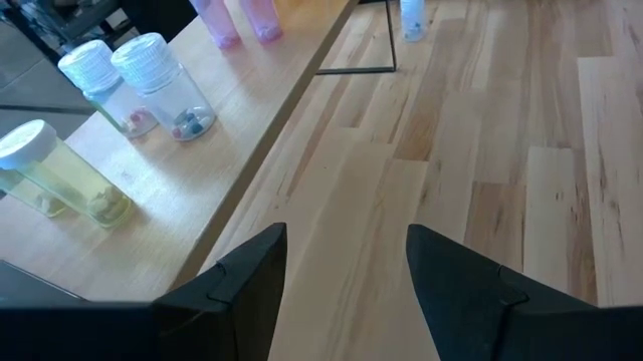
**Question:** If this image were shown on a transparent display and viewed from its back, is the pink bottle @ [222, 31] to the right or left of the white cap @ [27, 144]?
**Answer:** Left

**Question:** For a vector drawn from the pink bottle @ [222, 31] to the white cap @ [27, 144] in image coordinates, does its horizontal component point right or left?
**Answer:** Left

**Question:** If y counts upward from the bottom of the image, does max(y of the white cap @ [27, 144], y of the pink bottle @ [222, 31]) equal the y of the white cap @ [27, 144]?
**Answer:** No

